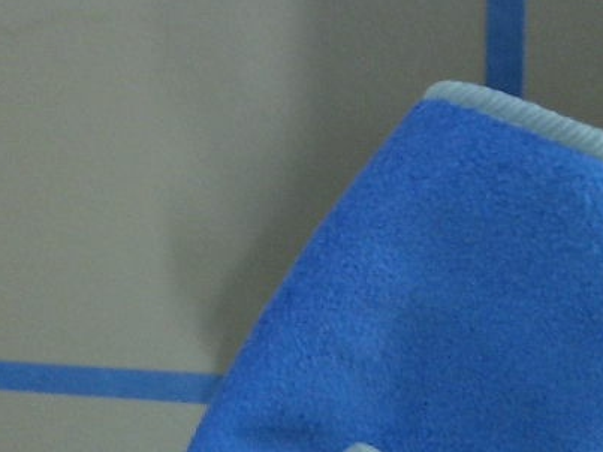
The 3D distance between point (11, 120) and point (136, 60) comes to 1.8 inches.
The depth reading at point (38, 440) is 9.1 inches.
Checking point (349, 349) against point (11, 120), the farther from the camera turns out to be point (11, 120).
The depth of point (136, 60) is 8.0 inches.
